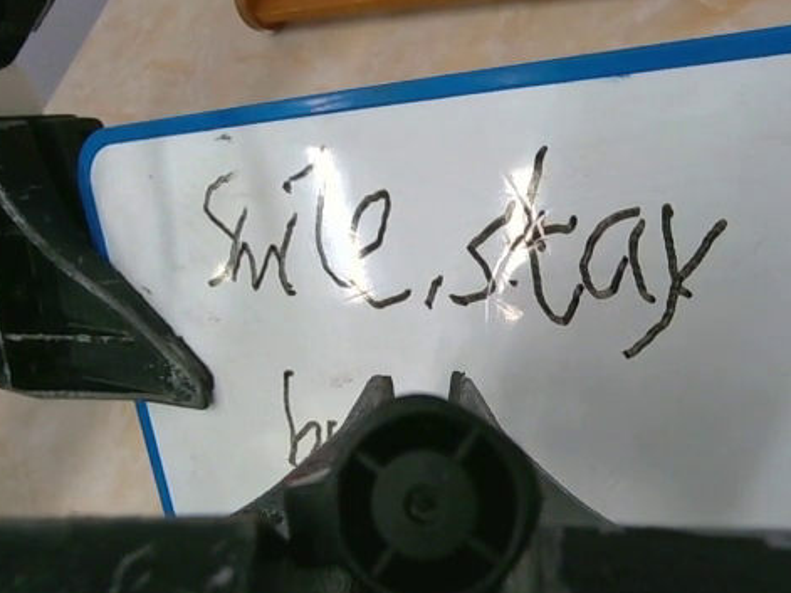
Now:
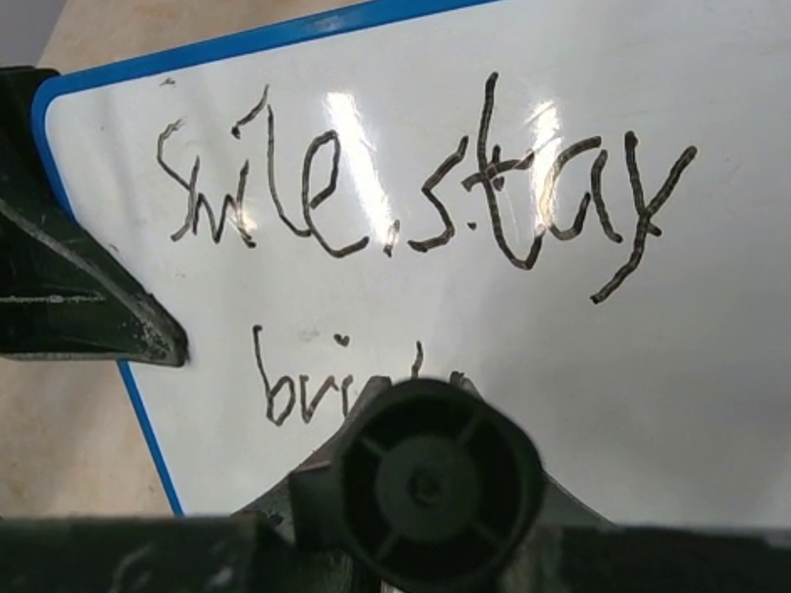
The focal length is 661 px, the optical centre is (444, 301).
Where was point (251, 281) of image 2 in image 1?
[286, 328]
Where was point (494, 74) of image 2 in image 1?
[544, 148]
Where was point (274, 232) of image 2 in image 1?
[316, 282]
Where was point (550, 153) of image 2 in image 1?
[592, 220]
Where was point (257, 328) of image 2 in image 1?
[289, 373]
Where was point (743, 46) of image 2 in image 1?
[771, 135]
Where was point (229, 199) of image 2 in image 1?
[273, 249]
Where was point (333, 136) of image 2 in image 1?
[384, 195]
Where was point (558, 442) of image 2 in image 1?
[584, 489]
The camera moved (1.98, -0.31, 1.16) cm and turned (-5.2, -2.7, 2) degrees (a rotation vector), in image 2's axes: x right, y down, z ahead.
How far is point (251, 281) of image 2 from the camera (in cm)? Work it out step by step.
Same point in image 1: (286, 328)
Lens distortion: small
Corrected for the turn = (286, 328) rotated by (5.2, 2.7, -2) degrees = (319, 273)
Shift in x = 319 - 251 = 68 px
Pixels from centre = 319 - 444 = -125 px
Depth = (focal length * move right - pixels from centre * move ahead) / shift = (661 * 1.98 - (-125) * 1.16) / 68 = (1308.78 - (-145)) / 68 = 1453.78 / 68 = 21.4 cm
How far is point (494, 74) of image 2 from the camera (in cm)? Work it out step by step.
Same point in image 1: (544, 148)
Lens distortion: small
Corrected for the turn = (544, 148) rotated by (5.2, 2.7, -2) degrees = (572, 78)
Shift in x = 572 - 494 = 78 px
Pixels from centre = 572 - 444 = 128 px
Depth = (focal length * move right - pixels from centre * move ahead) / shift = (661 * 1.98 - 128 * 1.16) / 78 = (1308.78 - 148.48) / 78 = 1160.3 / 78 = 14.9 cm
